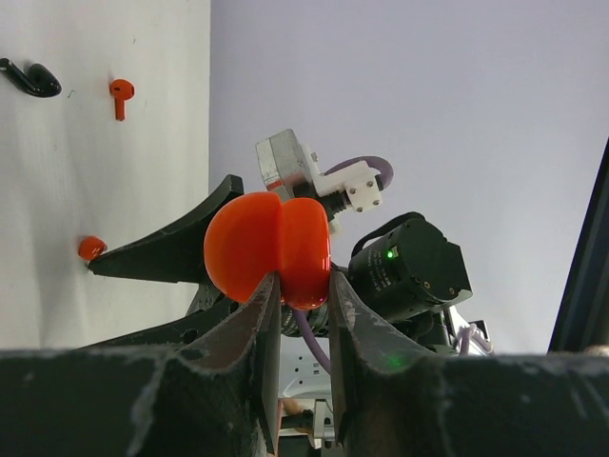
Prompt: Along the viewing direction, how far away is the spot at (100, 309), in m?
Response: 0.282m

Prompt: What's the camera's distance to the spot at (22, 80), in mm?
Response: 175mm

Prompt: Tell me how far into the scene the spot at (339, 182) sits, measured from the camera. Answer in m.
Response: 0.184m

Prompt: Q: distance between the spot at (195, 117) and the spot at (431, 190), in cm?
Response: 53.9cm

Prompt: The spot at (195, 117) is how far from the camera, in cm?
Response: 60.4cm

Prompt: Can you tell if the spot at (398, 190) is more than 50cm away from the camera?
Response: Yep

